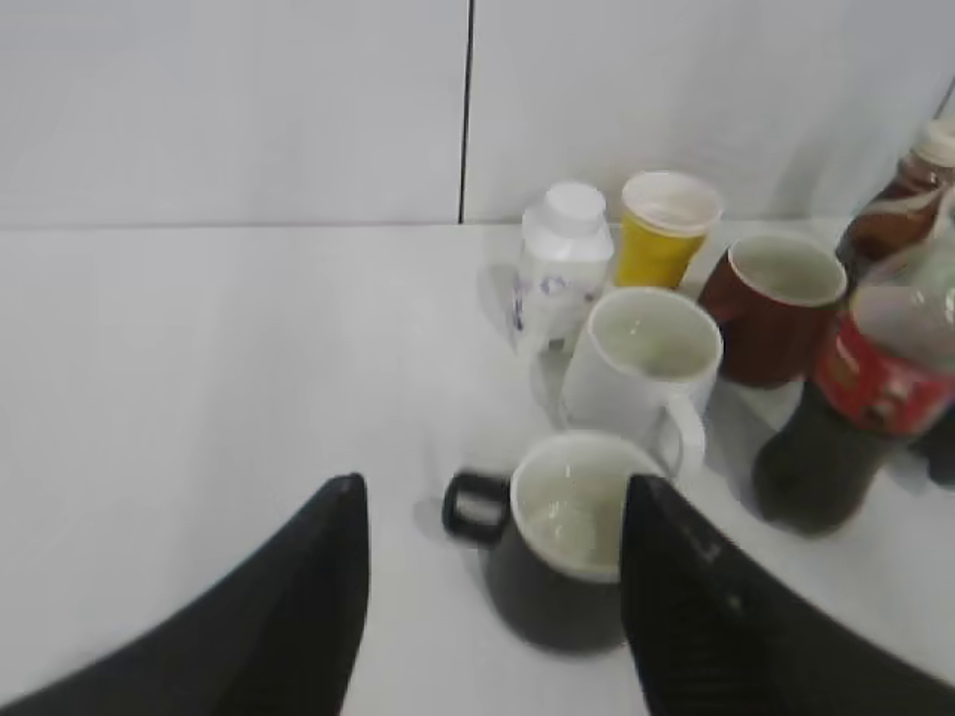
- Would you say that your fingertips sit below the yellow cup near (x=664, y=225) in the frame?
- yes
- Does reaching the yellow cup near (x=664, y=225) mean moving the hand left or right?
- right
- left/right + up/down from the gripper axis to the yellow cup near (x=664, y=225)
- right: 12.4 cm, down: 3.7 cm
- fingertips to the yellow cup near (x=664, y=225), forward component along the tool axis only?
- 40.3 cm
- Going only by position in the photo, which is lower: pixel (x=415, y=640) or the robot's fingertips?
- pixel (x=415, y=640)
